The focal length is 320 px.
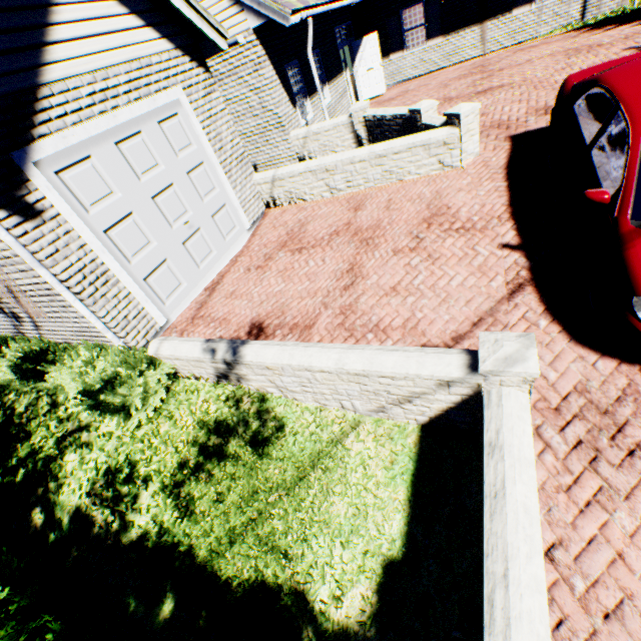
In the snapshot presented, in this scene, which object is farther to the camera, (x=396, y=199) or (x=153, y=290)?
(x=396, y=199)

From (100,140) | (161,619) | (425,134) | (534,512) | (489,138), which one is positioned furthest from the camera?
(489,138)

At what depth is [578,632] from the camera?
2580 millimetres

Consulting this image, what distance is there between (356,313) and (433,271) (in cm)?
141

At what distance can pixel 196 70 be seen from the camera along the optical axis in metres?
6.46

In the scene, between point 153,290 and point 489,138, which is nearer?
point 153,290

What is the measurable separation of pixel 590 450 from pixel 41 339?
8.99 meters

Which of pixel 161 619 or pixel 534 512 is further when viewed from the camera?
pixel 161 619

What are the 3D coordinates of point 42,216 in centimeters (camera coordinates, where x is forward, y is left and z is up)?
(420, 364, 136)

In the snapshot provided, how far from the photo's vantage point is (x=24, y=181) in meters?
4.04

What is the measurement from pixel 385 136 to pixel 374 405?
725 cm

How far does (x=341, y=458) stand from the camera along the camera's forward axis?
3.93 m

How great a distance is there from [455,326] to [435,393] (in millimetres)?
1444

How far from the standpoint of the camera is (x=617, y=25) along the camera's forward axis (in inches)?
395

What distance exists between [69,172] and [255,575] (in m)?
5.72

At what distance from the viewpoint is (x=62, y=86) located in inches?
173

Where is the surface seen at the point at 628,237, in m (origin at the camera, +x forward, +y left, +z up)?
(3.30, -3.18, 0.85)

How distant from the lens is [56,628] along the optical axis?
273 cm

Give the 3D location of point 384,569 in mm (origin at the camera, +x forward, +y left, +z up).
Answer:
(3227, -640, -2506)

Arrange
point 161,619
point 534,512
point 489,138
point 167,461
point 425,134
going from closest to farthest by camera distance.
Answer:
point 534,512, point 161,619, point 167,461, point 425,134, point 489,138

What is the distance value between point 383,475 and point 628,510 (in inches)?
87.7

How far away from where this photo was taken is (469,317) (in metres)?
4.50

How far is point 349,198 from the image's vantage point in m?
7.46
